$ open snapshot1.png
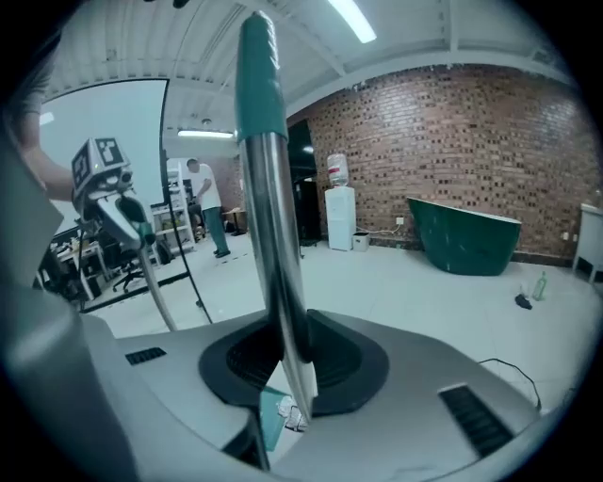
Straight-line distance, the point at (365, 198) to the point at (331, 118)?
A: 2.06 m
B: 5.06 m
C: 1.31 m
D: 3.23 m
C: 1.31 m

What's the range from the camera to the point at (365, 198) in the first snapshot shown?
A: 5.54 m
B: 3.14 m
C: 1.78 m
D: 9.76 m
C: 1.78 m

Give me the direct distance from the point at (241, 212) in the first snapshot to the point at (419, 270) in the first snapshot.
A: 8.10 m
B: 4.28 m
B: 4.28 m

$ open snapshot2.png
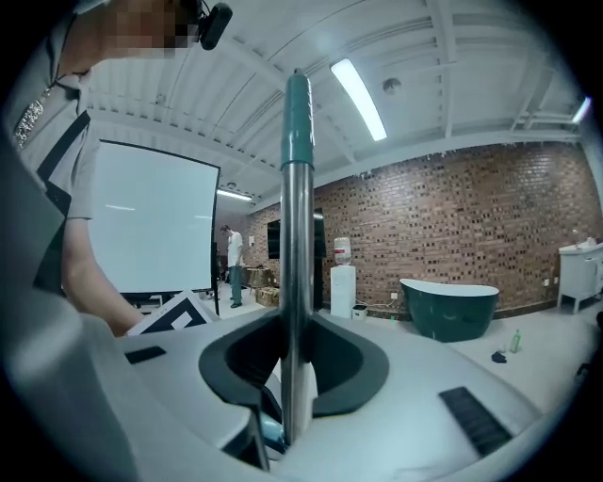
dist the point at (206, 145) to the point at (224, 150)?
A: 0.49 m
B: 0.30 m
B: 0.30 m

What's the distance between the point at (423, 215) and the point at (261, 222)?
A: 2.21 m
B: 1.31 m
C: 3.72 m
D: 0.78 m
C: 3.72 m

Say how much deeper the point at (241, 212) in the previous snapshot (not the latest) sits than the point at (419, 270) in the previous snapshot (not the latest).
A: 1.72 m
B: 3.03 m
B: 3.03 m

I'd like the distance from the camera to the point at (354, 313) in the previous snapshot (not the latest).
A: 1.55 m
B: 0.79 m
B: 0.79 m

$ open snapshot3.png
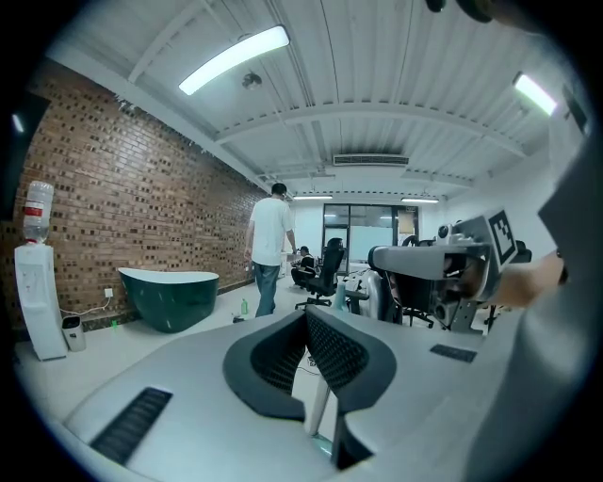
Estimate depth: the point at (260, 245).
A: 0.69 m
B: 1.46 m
B: 1.46 m

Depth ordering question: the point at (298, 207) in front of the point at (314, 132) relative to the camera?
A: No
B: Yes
A: No

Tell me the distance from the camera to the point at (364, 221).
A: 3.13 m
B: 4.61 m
B: 4.61 m

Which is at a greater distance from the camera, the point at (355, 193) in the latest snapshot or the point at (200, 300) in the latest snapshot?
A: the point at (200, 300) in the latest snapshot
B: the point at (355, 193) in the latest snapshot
B: the point at (355, 193) in the latest snapshot

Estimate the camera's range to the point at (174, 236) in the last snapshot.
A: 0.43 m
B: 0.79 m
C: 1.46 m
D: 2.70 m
C: 1.46 m

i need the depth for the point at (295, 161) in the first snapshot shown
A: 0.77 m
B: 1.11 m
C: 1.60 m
C: 1.60 m

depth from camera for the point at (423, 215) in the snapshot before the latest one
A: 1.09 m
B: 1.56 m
B: 1.56 m

